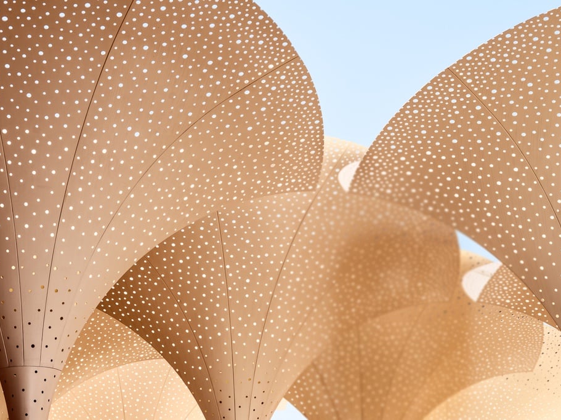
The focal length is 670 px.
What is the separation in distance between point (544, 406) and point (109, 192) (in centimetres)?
1442

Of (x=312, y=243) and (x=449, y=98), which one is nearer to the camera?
(x=449, y=98)

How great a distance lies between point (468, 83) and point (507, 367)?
10.4 m

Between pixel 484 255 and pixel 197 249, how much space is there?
7.50 meters

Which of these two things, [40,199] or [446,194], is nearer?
[40,199]

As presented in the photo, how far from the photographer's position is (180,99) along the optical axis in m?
8.71

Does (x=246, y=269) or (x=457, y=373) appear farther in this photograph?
(x=457, y=373)

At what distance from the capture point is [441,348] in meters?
17.7

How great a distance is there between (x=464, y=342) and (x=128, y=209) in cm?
1135

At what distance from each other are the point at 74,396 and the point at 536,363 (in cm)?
1254

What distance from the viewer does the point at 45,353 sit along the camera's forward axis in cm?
799

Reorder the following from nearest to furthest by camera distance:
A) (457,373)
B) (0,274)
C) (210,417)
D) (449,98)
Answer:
(0,274) < (449,98) < (210,417) < (457,373)

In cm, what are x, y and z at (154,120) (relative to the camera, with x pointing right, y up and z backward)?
(-164, 116, -871)

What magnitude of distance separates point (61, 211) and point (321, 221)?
19.9ft

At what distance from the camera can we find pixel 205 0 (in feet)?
26.4

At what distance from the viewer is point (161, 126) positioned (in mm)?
8800

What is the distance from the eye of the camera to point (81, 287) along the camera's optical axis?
8.49 meters

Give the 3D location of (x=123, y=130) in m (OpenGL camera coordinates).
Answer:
(-2.01, 1.03, -8.57)

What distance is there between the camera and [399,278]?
49.9ft

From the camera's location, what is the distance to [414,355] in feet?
58.8

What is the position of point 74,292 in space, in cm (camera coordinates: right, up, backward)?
(-260, -104, -840)

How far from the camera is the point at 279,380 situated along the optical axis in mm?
12852

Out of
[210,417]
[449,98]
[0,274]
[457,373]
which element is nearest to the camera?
[0,274]
